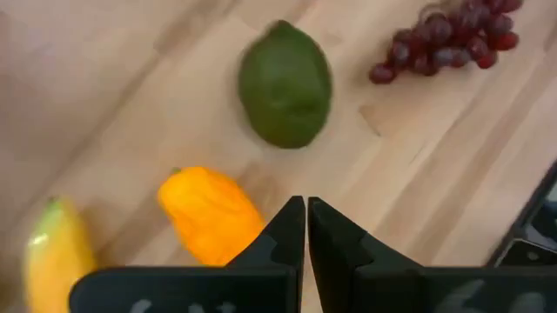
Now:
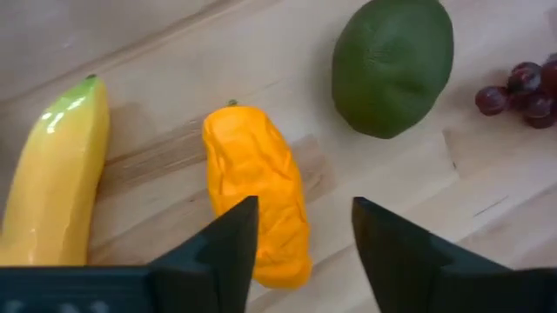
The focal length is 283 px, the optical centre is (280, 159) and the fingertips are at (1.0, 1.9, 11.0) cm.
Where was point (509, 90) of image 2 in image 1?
[391, 62]
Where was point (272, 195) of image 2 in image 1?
[233, 231]
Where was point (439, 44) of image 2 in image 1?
[310, 69]
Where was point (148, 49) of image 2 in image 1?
[88, 152]
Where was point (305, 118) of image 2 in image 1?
[242, 146]
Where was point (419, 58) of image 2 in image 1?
[300, 85]
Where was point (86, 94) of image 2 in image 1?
[56, 214]
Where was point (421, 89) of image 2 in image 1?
[313, 106]
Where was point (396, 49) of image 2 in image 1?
[277, 88]
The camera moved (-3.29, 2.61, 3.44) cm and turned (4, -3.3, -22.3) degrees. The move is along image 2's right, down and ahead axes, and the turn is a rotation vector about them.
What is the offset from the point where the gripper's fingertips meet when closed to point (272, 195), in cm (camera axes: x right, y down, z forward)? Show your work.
Match in image 1: (233, 231)
Lens distortion: small
With the camera's turn undone = (233, 231) rotated by (-4, 3.3, 22.3) degrees = (221, 231)
Parallax in x = 221 - 272 = -51 px
Pixels from centre = 221 - 280 = -59 px
Depth = (focal length * move right - pixels from centre * move ahead) / parallax = (283 * (-3.29) - (-59) * 3.44) / (-51) = (-931.07 - (-202.96)) / (-51) = -728.11 / (-51) = 14.3 cm
Right of the camera = (x - centre x) * depth / focal length = (272 - 280) * 14.3 / 283 = -0.4 cm
Down from the camera = (y - centre y) * depth / focal length = (195 - 159) * 14.3 / 283 = 1.8 cm
Offset = (right, down, depth) - fingertips = (-0.4, 1.8, 14.3) - (1.0, 1.9, 11.0) = (-1.4, -0.1, 3.3) cm
Would the fingertips close on that exact spot? no
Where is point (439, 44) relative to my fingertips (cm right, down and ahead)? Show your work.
Match in image 1: (310, 69)
Lens distortion: small
With the camera's turn undone = (310, 69) rotated by (-4, 3.3, 22.3) degrees = (354, 110)
Parallax in x = 354 - 439 = -85 px
Pixels from centre = 354 - 280 = 74 px
Depth = (focal length * move right - pixels from centre * move ahead) / parallax = (283 * (-3.29) - 74 * 3.44) / (-85) = (-931.07 - 254.56) / (-85) = -1185.63 / (-85) = 13.9 cm
Right of the camera = (x - centre x) * depth / focal length = (439 - 280) * 13.9 / 283 = 7.8 cm
Down from the camera = (y - centre y) * depth / focal length = (44 - 159) * 13.9 / 283 = -5.6 cm
Offset = (right, down, depth) - fingertips = (7.8, -5.6, 13.9) - (1.0, 1.9, 11.0) = (6.8, -7.5, 2.9) cm
Would the fingertips close on that exact spot? no
